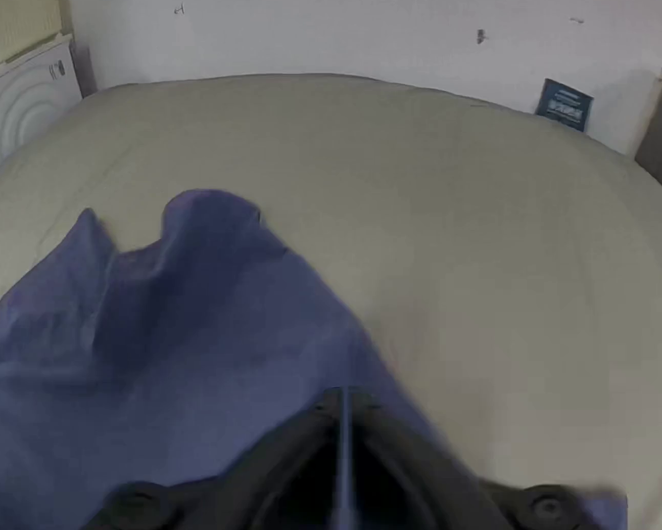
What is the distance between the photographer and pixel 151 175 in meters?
0.338

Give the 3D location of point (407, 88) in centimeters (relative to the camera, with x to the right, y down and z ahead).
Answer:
(19.3, -45.5, 64.3)

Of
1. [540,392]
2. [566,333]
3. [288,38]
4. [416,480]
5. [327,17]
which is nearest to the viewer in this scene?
[416,480]

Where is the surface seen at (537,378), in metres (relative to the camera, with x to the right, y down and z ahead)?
(0.149, 0.084, 0.166)

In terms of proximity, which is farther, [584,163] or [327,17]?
[327,17]

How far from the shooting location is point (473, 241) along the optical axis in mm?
255

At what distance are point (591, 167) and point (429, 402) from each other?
0.595 meters

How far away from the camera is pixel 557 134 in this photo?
1.714ft

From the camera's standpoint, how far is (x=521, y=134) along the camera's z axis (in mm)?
482

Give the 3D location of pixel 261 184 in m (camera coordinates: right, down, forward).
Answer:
(-0.079, -0.090, 0.314)

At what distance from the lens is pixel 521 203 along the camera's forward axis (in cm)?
30.2

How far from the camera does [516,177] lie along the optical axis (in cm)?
34.6

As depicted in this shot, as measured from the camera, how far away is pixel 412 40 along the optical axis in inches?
24.26

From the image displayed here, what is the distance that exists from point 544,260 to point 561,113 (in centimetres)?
73.6

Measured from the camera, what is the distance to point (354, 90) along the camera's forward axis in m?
0.600

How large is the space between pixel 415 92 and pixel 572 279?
60.3cm

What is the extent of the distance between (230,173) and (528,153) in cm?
48.9

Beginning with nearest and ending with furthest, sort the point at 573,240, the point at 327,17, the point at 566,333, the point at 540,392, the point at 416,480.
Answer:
the point at 416,480, the point at 540,392, the point at 566,333, the point at 573,240, the point at 327,17

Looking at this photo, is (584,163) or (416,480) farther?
(584,163)

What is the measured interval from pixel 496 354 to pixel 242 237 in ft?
0.711

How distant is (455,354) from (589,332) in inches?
5.50

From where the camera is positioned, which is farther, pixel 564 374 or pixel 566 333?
pixel 566 333

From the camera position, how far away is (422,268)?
0.234 m
